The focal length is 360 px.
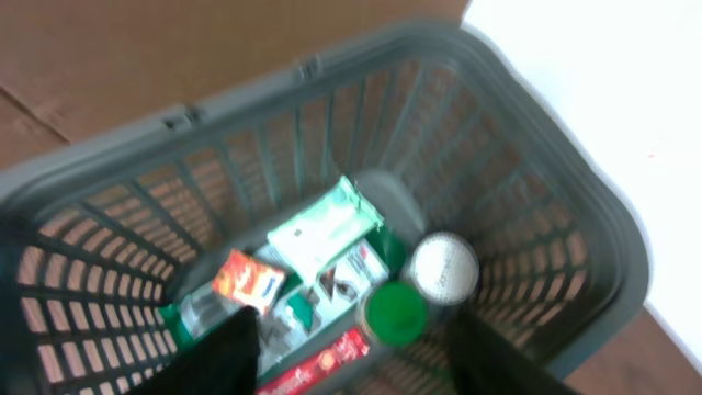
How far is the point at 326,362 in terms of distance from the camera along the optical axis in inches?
16.96

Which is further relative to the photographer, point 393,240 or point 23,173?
point 393,240

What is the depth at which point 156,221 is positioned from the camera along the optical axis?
328mm

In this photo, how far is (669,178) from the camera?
1.474 feet

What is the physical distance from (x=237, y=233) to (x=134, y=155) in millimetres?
206

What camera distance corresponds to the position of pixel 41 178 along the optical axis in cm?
23.0

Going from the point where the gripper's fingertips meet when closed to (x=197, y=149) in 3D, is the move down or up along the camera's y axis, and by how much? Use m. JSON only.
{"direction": "up", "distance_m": 0.071}

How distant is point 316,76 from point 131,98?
0.727 ft

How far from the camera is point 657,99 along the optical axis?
1.393ft

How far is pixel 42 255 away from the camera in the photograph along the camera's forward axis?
0.860 feet

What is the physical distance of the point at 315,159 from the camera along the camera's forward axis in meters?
0.398

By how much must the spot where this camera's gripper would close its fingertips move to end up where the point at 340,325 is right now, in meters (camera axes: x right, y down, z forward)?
(-0.016, 0.128, 0.357)

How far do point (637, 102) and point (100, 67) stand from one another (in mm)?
605

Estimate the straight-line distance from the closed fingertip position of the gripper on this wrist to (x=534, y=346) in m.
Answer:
0.231

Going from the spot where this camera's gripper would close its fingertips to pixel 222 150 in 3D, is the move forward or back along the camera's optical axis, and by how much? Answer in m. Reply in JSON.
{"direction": "forward", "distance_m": 0.198}

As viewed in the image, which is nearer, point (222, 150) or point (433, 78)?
point (222, 150)

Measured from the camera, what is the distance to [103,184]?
0.831ft

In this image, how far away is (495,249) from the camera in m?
0.440

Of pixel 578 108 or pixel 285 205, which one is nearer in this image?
pixel 285 205

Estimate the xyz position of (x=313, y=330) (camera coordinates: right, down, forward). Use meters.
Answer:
(-0.050, 0.164, 0.440)

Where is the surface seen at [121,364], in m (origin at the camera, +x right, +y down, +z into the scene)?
(-0.208, 0.149, 0.315)

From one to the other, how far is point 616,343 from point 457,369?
0.610m

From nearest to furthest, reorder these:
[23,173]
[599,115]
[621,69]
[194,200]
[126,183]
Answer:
1. [23,173]
2. [126,183]
3. [194,200]
4. [621,69]
5. [599,115]

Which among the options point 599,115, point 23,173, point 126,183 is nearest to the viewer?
point 23,173

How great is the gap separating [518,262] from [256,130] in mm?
320

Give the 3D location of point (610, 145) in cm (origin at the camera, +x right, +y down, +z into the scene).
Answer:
(36.1, -7.4, 49.6)

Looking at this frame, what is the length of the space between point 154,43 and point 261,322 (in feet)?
1.063
